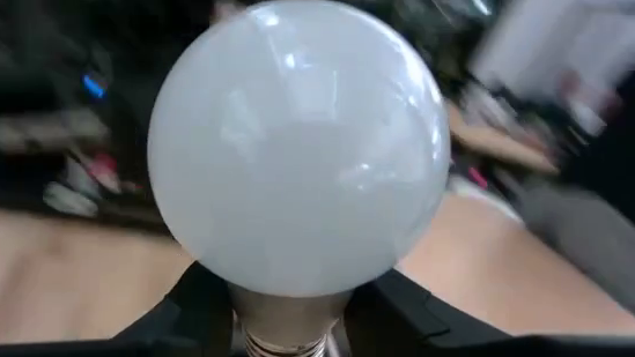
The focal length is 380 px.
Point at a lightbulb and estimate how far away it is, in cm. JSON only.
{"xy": [300, 142], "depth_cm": 6.2}
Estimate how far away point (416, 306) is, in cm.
7.1
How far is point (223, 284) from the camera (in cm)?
8.2
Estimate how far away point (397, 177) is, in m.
0.064
